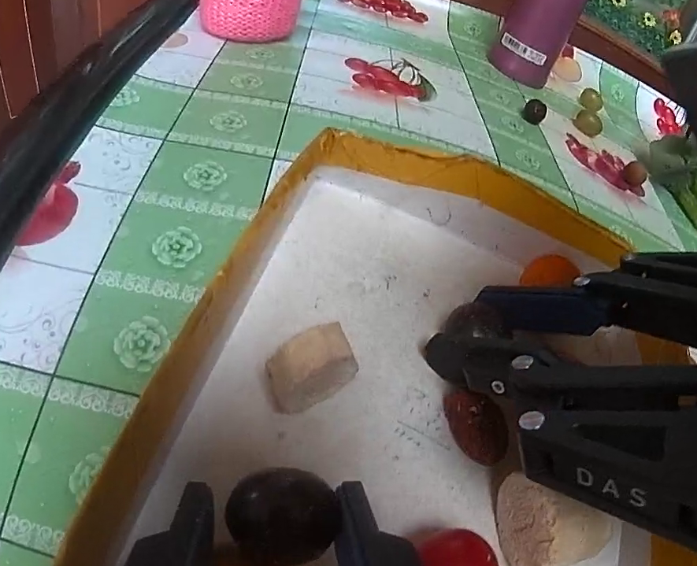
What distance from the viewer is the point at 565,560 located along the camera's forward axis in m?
0.124

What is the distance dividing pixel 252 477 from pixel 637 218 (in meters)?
0.351

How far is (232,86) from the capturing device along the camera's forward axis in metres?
0.282

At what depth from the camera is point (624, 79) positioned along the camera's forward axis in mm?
493

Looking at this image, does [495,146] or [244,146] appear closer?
[244,146]

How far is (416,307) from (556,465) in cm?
10.4

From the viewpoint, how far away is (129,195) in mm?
203

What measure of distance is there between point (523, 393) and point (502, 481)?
5.2 cm

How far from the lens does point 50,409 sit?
13.4cm

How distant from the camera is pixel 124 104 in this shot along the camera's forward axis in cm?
24.3

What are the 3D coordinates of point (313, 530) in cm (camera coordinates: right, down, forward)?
(-0.7, 5.4, 9.7)

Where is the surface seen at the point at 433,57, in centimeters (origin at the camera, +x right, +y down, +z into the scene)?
(8.2, -20.5, 39.9)

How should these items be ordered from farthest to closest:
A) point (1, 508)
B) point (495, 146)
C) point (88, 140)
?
point (495, 146) > point (88, 140) > point (1, 508)

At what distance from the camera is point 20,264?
6.45 inches

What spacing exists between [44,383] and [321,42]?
0.329 m

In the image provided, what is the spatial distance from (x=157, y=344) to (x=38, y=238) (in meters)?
0.077

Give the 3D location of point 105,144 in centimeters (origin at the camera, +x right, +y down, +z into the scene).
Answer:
(-12.0, -7.6, 22.0)

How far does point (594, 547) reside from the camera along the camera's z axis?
12.7 cm

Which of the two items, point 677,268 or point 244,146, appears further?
point 244,146

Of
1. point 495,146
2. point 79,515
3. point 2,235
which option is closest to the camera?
point 79,515

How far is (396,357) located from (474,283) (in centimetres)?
6.3

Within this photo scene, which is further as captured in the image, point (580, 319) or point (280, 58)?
point (280, 58)

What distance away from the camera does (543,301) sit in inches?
6.93
